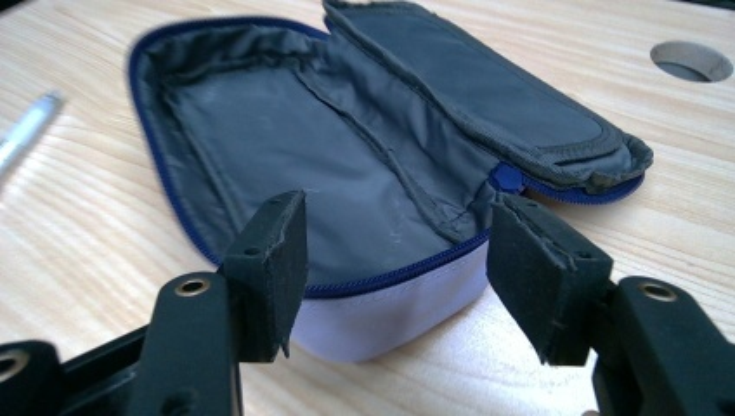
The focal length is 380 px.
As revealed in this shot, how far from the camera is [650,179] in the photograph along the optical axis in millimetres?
206

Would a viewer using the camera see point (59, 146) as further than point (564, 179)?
Yes

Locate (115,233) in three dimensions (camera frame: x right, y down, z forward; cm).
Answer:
(-13.5, 1.4, 20.0)

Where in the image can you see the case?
(380, 321)

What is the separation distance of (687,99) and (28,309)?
391 millimetres

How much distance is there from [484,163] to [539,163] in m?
0.025

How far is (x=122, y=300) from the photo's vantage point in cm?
17.7

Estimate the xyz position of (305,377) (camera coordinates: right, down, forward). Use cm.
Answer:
(-2.5, 7.0, 15.4)

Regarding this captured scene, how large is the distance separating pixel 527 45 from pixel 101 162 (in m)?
0.307

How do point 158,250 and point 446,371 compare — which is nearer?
point 446,371

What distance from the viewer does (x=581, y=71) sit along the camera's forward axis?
263mm

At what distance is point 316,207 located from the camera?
0.645ft

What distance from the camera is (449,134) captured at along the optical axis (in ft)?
0.658

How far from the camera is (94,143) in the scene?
9.52 inches

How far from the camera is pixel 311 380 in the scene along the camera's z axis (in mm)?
154

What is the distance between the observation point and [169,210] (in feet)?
0.680

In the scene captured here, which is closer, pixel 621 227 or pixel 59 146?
pixel 621 227

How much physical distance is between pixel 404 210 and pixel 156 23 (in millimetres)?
292
